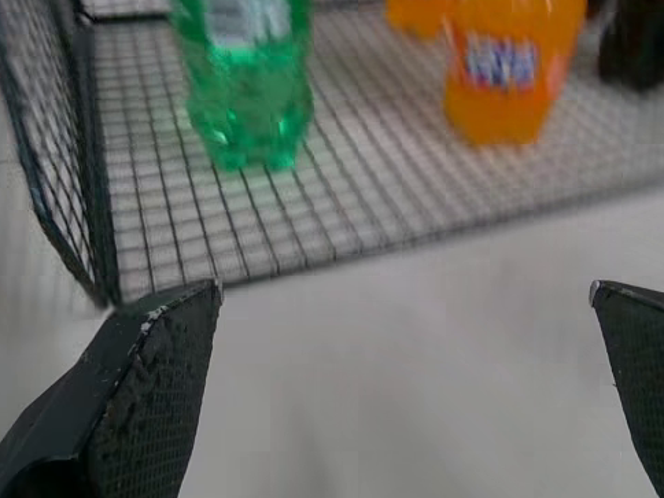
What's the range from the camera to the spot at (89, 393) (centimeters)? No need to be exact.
6 centimeters
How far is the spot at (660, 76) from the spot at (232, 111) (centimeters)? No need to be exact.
26 centimeters
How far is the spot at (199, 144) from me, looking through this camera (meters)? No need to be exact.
0.29 meters
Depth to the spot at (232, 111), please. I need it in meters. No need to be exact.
0.25 meters
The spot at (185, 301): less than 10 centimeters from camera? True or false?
true
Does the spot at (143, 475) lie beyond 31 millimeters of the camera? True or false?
true
